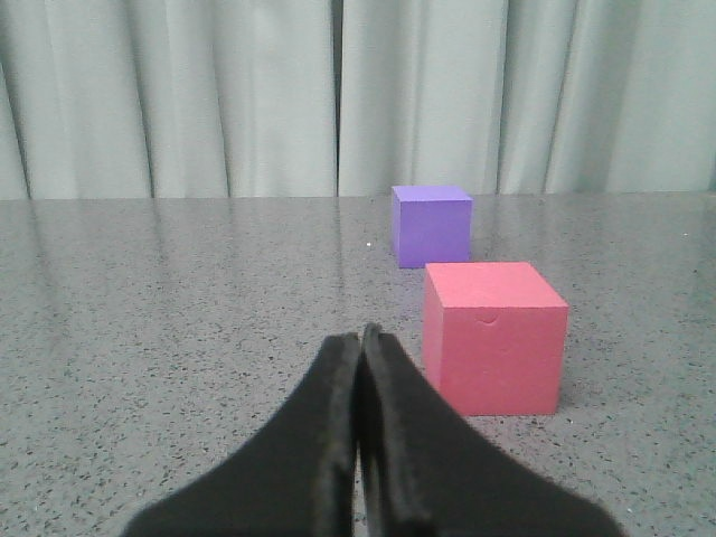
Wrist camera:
(1) Between the pink cube at (496, 318) and the purple cube at (431, 215), what's closest to the camera?
Solution: The pink cube.
(2) What's the actual width across the pink cube at (496, 318)? No need to be exact.
Solution: Around 8 cm.
